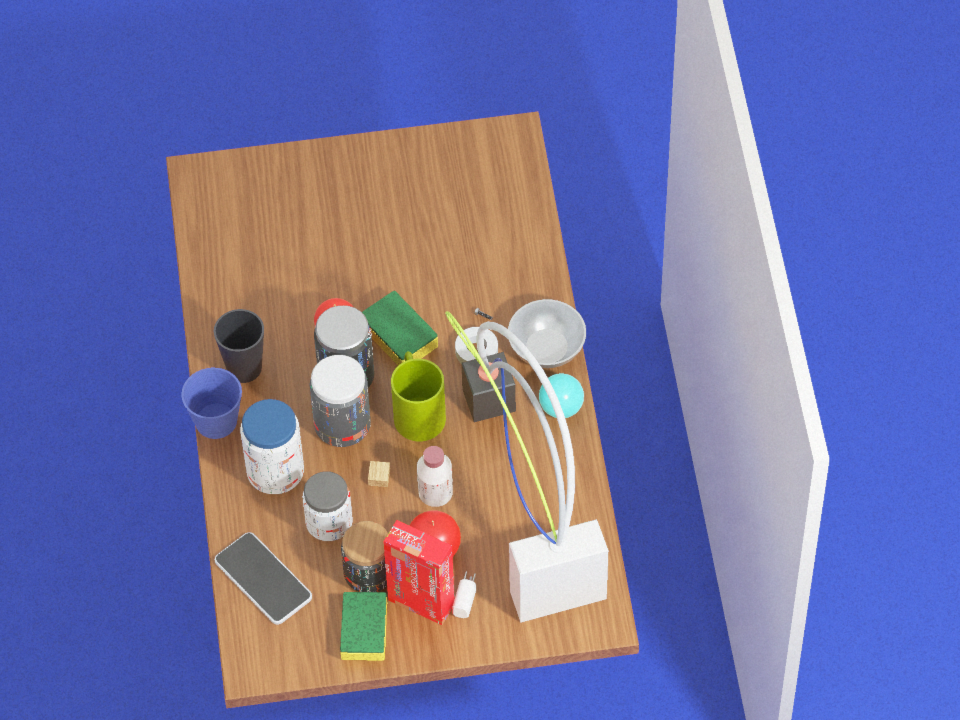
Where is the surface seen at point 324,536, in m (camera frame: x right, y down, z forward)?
(-0.226, 0.256, 4.668)

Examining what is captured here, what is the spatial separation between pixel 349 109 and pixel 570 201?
454 mm

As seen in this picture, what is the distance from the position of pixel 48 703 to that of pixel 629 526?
1.008 metres

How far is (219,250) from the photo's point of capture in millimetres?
4967

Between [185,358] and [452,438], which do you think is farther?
[185,358]

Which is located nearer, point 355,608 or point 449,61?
point 355,608

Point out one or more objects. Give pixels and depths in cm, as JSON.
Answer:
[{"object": "bowl", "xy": [548, 332], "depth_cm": 487.1}]

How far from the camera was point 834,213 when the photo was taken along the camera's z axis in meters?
5.743

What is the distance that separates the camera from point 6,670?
5275 mm

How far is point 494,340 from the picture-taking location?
4847 mm

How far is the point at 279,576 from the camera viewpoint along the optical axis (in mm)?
4646

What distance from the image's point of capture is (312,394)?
468.7cm

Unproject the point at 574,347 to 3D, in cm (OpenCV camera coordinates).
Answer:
(14.2, -1.9, 484.3)

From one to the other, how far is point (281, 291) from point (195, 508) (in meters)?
0.648

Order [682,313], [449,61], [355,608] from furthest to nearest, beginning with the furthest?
[449,61] > [682,313] > [355,608]

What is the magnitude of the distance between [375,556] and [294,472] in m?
0.216

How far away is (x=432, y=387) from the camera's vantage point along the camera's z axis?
477.7cm

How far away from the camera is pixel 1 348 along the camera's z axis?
5.617 metres
